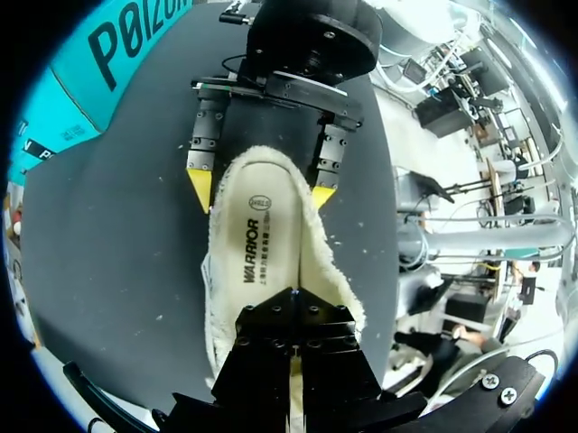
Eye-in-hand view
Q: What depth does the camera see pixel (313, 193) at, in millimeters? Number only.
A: 157
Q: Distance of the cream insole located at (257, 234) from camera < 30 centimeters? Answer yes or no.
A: yes
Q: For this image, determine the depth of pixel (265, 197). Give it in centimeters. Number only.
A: 15.2
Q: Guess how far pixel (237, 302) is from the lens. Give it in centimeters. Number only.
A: 13.5
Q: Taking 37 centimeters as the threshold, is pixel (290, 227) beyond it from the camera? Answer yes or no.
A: no
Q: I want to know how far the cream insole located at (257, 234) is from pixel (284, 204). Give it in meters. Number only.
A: 0.033
